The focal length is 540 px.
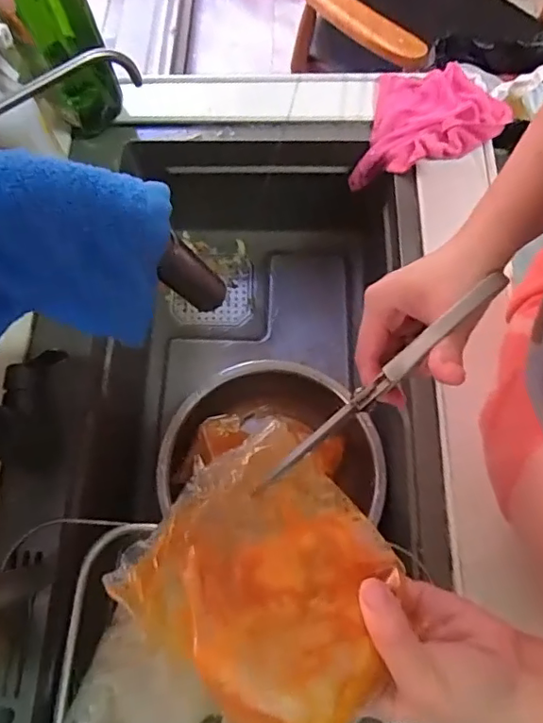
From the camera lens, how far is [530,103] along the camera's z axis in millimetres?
846

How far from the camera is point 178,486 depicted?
27.48 inches

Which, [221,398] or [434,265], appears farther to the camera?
[221,398]

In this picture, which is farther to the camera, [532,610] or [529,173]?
[532,610]

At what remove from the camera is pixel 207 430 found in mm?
720

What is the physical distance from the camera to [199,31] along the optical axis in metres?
1.723

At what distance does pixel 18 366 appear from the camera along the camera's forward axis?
52.4 centimetres

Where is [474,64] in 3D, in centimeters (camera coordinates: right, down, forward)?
(31.8, -47.9, 82.9)

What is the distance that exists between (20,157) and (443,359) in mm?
247

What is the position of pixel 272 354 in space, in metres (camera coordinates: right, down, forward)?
(-0.002, -0.020, 0.816)

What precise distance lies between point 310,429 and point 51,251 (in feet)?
1.709

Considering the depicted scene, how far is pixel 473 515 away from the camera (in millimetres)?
538

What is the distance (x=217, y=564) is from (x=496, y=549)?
1.062 ft

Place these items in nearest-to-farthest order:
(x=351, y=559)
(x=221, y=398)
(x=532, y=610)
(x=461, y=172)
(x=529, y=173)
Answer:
(x=351, y=559) → (x=529, y=173) → (x=532, y=610) → (x=461, y=172) → (x=221, y=398)

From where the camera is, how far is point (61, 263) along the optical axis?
26.7 centimetres

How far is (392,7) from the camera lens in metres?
1.343

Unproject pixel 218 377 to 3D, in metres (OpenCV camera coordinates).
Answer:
(-0.074, 0.013, 0.727)

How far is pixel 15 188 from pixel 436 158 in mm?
555

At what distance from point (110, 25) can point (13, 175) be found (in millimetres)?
1878

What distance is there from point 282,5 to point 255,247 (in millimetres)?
1410

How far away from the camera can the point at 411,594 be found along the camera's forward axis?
0.346 meters

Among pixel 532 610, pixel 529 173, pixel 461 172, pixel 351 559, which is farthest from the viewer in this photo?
pixel 461 172

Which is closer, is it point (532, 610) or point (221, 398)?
point (532, 610)
